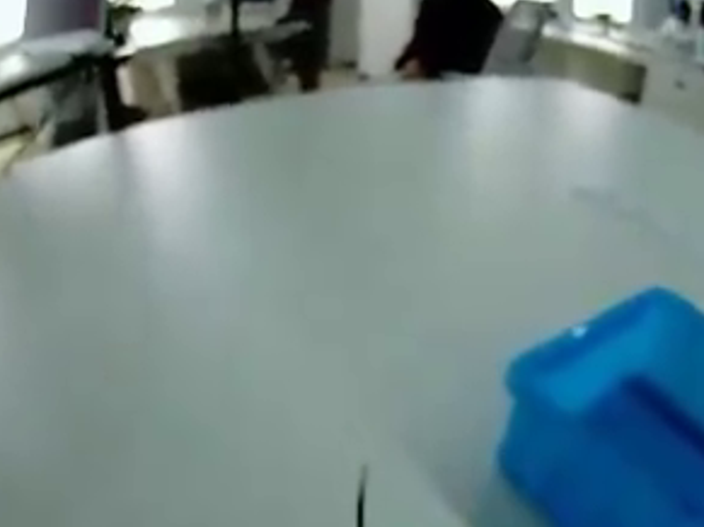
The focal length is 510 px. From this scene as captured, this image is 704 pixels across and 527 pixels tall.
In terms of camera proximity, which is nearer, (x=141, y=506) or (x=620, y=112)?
(x=141, y=506)

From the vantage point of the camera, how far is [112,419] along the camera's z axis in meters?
0.220

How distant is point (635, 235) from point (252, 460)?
36.2cm

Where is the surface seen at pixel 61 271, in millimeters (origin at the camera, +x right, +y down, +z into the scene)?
(-212, 1, 333)

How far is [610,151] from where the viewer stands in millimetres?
602

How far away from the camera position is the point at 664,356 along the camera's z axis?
0.226 meters

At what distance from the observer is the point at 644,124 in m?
0.765

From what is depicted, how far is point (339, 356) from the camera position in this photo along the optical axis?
0.858 feet

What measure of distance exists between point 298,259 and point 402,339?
10.3 centimetres

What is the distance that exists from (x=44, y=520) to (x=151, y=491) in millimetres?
51

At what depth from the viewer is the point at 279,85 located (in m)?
2.233

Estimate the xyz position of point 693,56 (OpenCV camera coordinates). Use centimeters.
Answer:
(325.0, -211.5, 387.7)

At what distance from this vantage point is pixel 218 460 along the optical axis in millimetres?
203

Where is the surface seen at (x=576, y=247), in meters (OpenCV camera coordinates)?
(0.173, -0.015, 0.370)

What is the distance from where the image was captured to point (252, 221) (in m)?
0.392

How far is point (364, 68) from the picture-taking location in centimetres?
411.8

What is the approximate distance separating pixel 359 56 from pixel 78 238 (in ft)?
13.698

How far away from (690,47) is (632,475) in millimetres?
5390

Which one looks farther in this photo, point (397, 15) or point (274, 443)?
point (397, 15)

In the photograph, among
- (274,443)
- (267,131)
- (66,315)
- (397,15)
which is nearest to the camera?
(274,443)

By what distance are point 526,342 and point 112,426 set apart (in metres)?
0.223

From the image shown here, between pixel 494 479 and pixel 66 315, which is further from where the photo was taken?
pixel 66 315

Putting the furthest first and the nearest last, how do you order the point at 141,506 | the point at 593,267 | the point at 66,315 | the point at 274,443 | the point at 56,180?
the point at 56,180, the point at 593,267, the point at 66,315, the point at 274,443, the point at 141,506
